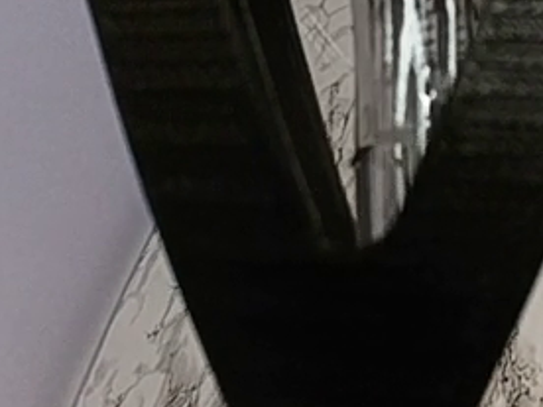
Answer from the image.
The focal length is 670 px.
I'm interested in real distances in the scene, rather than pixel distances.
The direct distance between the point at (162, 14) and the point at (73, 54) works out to 68.2 cm.
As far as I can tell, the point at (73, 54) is 68.0 cm from the camera.
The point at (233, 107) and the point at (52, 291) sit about 65.7 cm from each other.
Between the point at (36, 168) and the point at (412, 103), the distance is 64.2 cm.
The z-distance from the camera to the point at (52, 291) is 65.7 cm.
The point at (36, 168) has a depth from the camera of 64.9 cm.
